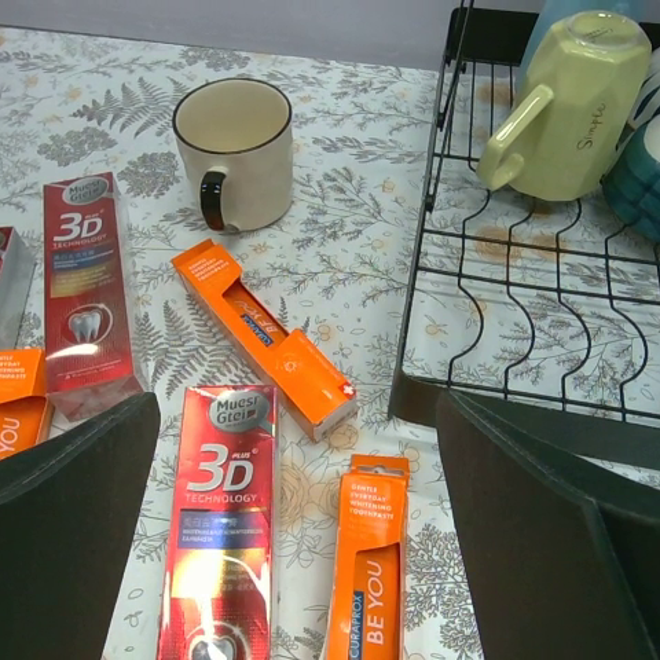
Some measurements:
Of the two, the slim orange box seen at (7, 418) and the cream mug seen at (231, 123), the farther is the cream mug.
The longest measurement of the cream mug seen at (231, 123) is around 118mm.
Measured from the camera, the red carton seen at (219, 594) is 267mm away.
